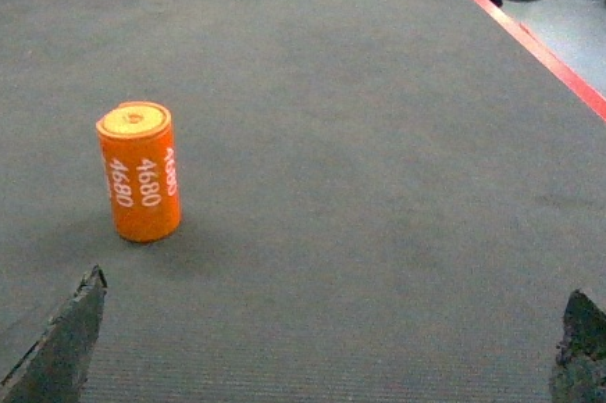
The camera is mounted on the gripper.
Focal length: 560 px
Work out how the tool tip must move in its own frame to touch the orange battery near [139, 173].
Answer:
Left by 8.8cm, then down by 10.5cm, then forward by 21.4cm
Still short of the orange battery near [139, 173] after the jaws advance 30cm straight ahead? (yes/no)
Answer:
No
